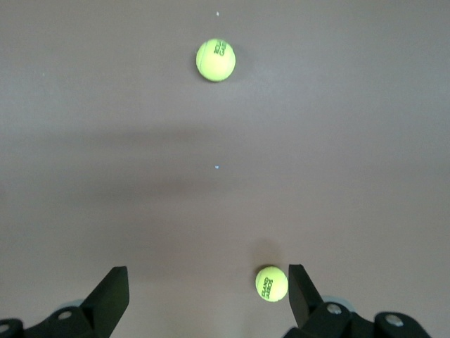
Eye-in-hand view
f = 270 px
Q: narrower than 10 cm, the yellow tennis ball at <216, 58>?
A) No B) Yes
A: B) Yes
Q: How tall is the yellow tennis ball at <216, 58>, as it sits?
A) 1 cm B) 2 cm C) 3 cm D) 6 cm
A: D) 6 cm
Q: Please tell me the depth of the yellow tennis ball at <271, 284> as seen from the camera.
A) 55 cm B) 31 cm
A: A) 55 cm
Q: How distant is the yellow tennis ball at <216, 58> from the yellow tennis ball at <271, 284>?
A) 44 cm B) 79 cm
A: A) 44 cm
